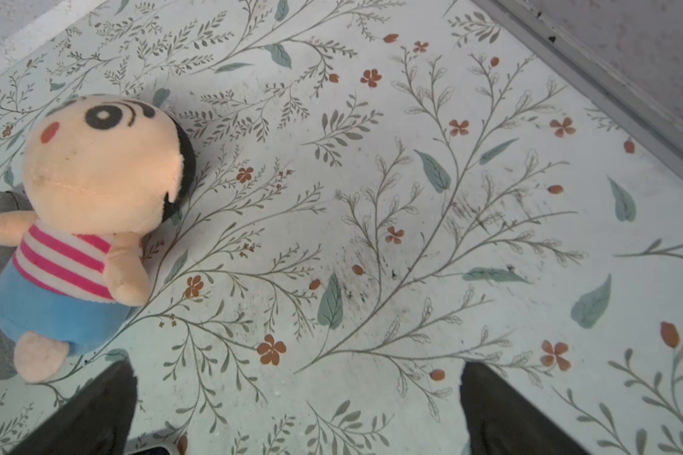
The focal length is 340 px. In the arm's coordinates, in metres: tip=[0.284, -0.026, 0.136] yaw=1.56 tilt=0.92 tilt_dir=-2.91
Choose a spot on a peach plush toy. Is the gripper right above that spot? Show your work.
Peach plush toy: at (109, 155)
Going straight down, the gripper lands at: (365, 367)
Error right in the picture ≈ -0.143 m
Error up in the picture ≈ 0.115 m
Picture right, in the arm's axes = (cos(yaw), sin(yaw)) = (cos(1.56), sin(1.56)) = (0.011, 1.000)
Picture up, in the arm's axes = (-sin(yaw), cos(yaw)) = (-1.000, 0.011)
Move = error right × picture right + error up × picture up = -0.143 × (0.011, 1.000) + 0.115 × (-1.000, 0.011) = (-0.117, -0.142) m
New position = tip + move = (0.284, -0.026) + (-0.117, -0.142) = (0.167, -0.168) m
Distance to move = √((-0.117)² + (-0.142)²) = 0.184 m
Lined up (within 0.02 m)? 0.184 ≥ 0.02, so no
